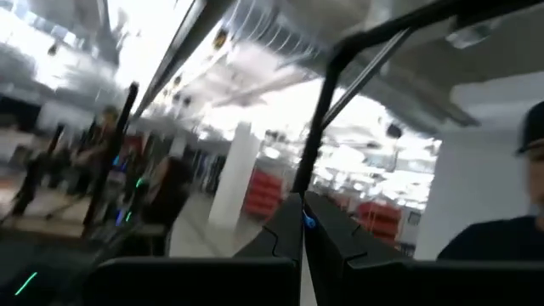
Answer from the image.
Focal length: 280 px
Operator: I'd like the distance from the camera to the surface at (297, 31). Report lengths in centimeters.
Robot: 252.7 centimeters
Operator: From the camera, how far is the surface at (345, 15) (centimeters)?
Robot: 253.6 centimeters
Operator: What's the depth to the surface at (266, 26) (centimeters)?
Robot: 249.0 centimeters
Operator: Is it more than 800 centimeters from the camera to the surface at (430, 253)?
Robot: nope
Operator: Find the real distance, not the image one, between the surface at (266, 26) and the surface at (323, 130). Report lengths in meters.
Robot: 2.062 meters
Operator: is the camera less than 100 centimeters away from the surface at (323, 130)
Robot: yep
